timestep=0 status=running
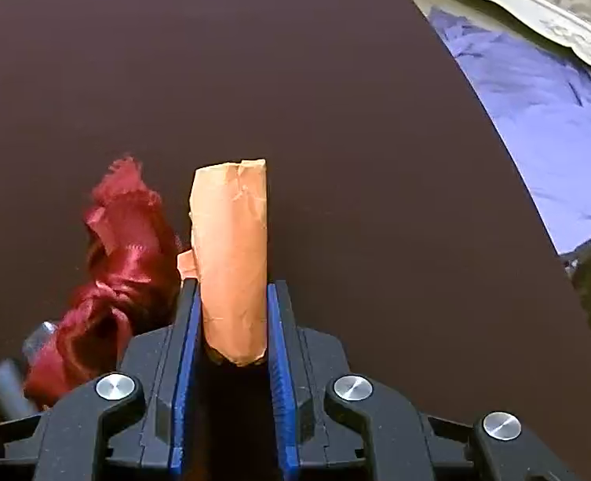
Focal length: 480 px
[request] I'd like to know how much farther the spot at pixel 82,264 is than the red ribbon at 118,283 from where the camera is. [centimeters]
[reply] 4.1 cm
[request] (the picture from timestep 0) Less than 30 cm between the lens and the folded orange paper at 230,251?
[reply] yes
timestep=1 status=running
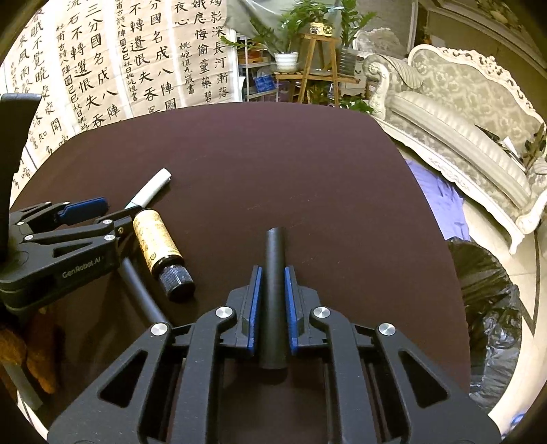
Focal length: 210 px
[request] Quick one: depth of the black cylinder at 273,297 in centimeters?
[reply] 10.7 cm
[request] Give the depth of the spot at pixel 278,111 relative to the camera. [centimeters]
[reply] 29.3 cm
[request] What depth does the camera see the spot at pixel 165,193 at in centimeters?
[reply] 17.7 cm
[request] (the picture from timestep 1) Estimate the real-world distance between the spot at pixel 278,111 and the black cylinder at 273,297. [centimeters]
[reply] 27.9 cm
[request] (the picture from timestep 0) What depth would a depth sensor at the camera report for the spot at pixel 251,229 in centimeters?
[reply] 11.7 cm
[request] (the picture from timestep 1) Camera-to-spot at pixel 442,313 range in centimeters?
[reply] 10.3 cm
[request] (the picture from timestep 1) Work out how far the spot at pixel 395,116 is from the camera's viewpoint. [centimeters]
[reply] 123.8 cm
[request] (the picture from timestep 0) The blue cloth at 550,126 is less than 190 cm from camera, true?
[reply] yes
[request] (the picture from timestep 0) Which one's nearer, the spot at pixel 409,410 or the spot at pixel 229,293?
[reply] the spot at pixel 409,410
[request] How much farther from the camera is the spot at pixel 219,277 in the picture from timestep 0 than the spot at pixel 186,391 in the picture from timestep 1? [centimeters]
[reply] 7.3 cm
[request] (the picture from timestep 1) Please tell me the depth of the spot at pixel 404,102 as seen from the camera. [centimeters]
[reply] 109.8 cm
